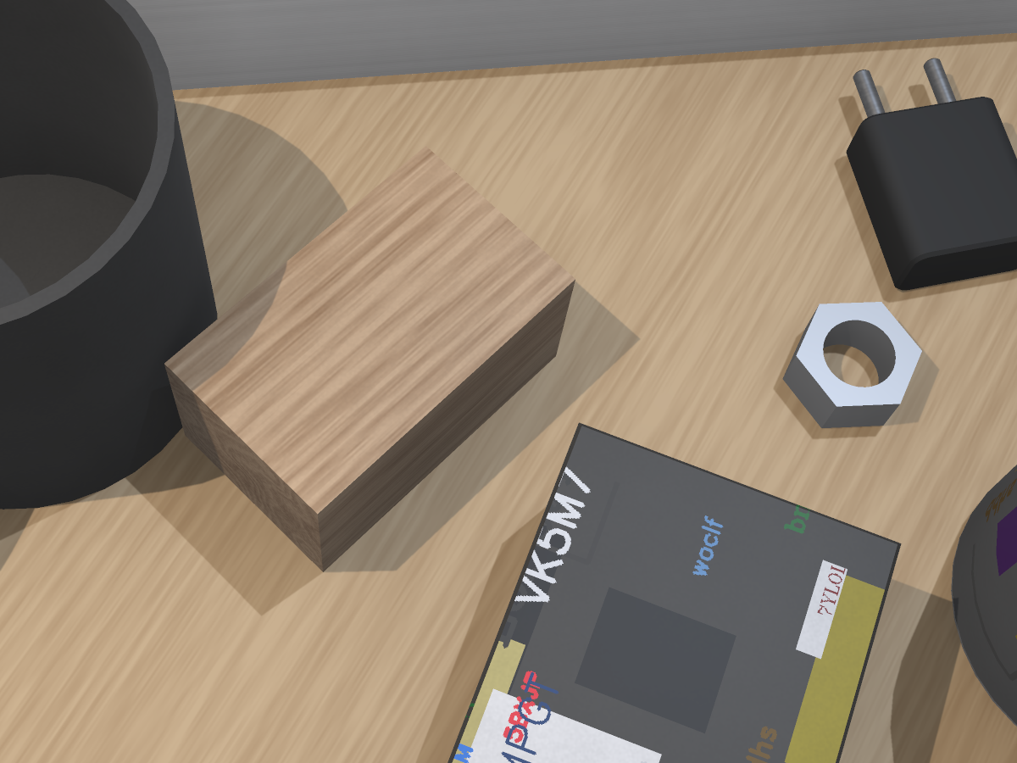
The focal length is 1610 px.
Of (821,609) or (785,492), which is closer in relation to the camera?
(821,609)

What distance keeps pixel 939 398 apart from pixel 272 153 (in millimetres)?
170

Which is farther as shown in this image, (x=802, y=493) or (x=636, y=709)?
(x=802, y=493)

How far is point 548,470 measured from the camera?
36.6 centimetres

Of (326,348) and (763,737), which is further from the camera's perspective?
(326,348)

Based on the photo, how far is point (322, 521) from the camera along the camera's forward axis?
32.3cm

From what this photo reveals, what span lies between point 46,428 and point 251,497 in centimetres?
5.3

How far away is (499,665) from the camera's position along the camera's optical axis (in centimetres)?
29.9

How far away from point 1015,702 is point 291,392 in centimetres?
16.5

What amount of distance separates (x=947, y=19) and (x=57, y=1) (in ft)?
0.74

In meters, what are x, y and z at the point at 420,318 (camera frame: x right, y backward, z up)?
(-0.018, -0.335, 0.013)

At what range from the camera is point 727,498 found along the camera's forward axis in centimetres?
31.6

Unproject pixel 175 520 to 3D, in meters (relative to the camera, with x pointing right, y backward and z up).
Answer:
(-0.073, -0.355, -0.031)

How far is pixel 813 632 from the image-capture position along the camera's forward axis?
12.06 inches

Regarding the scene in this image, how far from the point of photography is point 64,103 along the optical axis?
35.1 cm

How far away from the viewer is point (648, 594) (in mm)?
307

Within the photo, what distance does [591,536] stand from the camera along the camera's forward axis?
31.1 centimetres

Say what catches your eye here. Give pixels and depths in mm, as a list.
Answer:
- nut (862, 335): 378 mm
- block (371, 355): 330 mm
